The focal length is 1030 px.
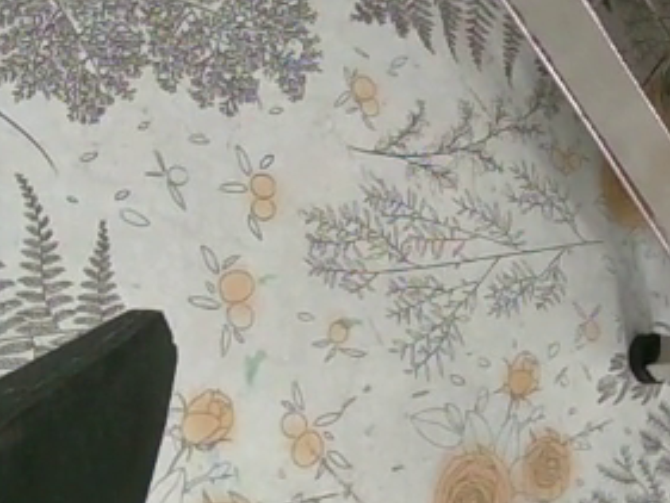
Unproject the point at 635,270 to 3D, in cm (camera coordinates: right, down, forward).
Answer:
(14.0, 0.9, 46.4)

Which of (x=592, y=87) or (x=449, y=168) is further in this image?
(x=449, y=168)

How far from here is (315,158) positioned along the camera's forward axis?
376 millimetres

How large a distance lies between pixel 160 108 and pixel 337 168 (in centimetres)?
6.9

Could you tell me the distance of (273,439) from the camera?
13.93 inches

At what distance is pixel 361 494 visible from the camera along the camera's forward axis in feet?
1.21

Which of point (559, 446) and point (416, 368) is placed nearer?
point (416, 368)

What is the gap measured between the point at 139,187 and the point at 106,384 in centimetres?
21.6

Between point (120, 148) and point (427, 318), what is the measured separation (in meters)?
0.13

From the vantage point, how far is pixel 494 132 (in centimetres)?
42.7

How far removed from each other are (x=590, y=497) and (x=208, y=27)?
247mm

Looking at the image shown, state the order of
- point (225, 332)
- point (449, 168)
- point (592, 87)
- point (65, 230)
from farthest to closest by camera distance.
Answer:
point (449, 168), point (592, 87), point (225, 332), point (65, 230)

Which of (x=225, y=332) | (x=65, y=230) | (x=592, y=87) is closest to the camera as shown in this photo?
(x=65, y=230)

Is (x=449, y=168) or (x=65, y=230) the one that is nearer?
(x=65, y=230)

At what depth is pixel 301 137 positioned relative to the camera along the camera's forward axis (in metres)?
0.37

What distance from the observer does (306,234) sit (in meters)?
0.37

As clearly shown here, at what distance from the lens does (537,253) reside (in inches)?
17.01

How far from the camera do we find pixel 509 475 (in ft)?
1.34

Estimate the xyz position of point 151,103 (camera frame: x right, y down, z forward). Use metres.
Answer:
(-0.058, -0.049, 0.344)

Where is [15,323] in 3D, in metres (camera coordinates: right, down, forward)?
(-0.090, 0.020, 0.314)

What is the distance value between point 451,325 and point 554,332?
56 mm

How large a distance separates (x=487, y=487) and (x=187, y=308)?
142 mm

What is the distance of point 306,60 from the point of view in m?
0.38
